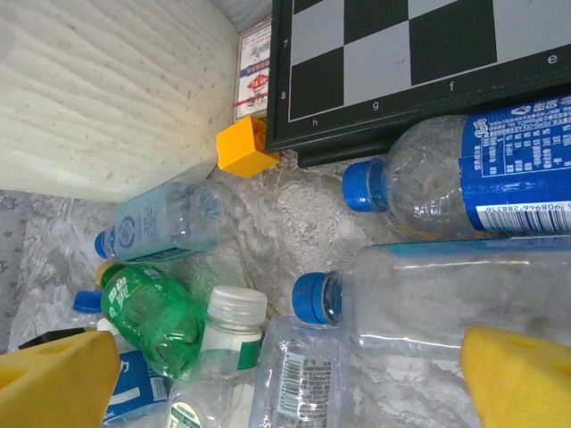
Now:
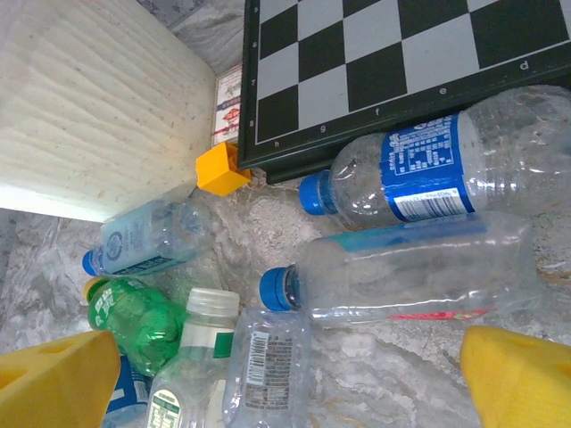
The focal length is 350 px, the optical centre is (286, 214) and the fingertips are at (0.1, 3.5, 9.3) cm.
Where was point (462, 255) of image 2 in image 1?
out of view
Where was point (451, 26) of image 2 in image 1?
out of view
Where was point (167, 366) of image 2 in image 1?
[186, 371]
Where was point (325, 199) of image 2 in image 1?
[375, 194]
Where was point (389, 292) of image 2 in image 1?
[457, 320]
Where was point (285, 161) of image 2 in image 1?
[324, 144]
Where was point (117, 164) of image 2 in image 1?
[126, 142]
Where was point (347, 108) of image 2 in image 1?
[409, 80]
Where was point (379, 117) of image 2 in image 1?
[455, 93]
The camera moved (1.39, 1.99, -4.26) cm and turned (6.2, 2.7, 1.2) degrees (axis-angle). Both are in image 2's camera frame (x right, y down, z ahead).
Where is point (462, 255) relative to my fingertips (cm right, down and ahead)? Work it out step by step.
Match in image 1: out of view, so can't triangulate
Depth by eye ~ 16.4 cm
Right of the camera = (x - centre x) * depth / focal length = (462 - 286) * 16.4 / 350 = 8.2 cm
Down from the camera = (y - centre y) * depth / focal length = (255 - 214) * 16.4 / 350 = 1.9 cm
From the fingertips = (right, down, depth) - fingertips = (8.2, 1.9, 16.4) - (0.1, 3.5, 9.3) = (8.1, -1.6, 7.1) cm
If I closed now, would that point be between the fingertips? no
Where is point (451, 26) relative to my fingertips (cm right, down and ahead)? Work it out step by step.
Match in image 1: out of view, so can't triangulate
Depth by eye ~ 20.7 cm
Right of the camera ~ 9.9 cm
Down from the camera ~ -11.3 cm
From the fingertips = (right, down, depth) - fingertips = (9.9, -11.3, 20.7) - (0.1, 3.5, 9.3) = (9.8, -14.8, 11.4) cm
If I closed now, would that point be between the fingertips? no
